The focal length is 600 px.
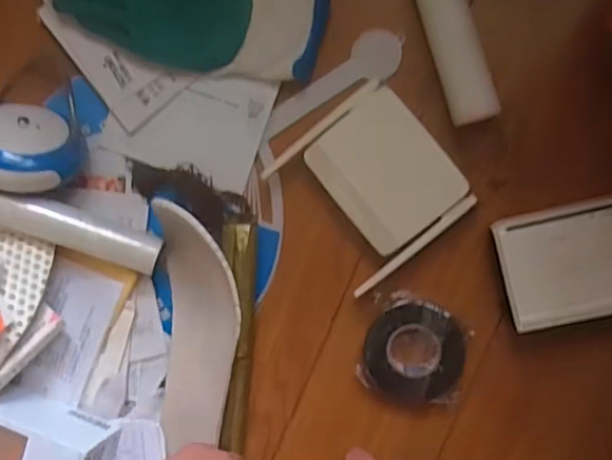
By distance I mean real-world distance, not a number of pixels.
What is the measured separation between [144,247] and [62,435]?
6.66 inches

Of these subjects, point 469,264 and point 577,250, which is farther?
point 469,264

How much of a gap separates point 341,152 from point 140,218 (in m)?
0.190

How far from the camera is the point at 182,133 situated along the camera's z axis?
52.3 centimetres

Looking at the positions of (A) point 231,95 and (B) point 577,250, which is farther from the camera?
(A) point 231,95

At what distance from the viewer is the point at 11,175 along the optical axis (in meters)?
0.470

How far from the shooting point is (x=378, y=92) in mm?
488

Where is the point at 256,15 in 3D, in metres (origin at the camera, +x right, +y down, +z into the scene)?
(-0.042, -0.183, 0.507)

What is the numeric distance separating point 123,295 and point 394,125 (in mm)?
277

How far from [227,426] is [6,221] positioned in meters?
0.250

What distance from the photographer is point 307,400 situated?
530mm

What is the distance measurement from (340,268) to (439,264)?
85 millimetres

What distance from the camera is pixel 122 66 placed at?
52.9 cm

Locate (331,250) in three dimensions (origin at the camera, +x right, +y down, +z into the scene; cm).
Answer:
(2.3, 1.8, 52.0)

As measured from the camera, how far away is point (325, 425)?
1.724 feet

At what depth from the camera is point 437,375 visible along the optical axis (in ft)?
1.625

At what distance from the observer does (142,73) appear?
526 millimetres

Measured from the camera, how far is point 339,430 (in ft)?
1.711

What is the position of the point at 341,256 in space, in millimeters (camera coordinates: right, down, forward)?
(31, 23, 519)

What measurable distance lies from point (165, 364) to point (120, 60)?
274 millimetres
